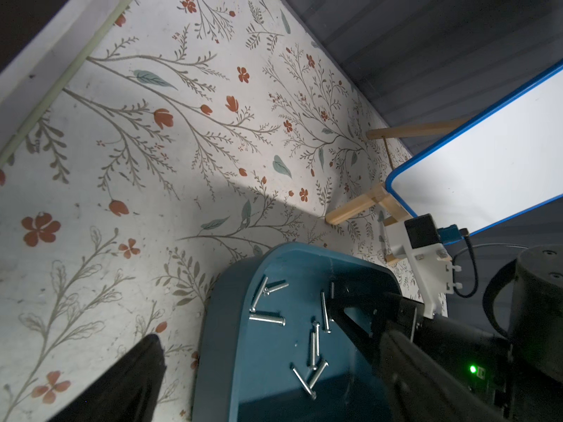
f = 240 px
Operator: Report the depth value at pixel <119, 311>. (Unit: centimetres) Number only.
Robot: 14.2
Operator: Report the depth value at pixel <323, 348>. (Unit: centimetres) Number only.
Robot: 26.6
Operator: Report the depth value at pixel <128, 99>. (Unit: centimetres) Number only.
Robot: 16.2
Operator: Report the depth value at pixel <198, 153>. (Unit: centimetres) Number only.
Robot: 19.5
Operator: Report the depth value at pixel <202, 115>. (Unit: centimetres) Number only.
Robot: 20.2
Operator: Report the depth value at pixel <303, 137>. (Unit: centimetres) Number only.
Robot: 30.2
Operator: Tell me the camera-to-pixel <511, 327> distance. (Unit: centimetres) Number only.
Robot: 16.8
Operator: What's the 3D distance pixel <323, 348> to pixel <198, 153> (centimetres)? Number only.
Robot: 23.2
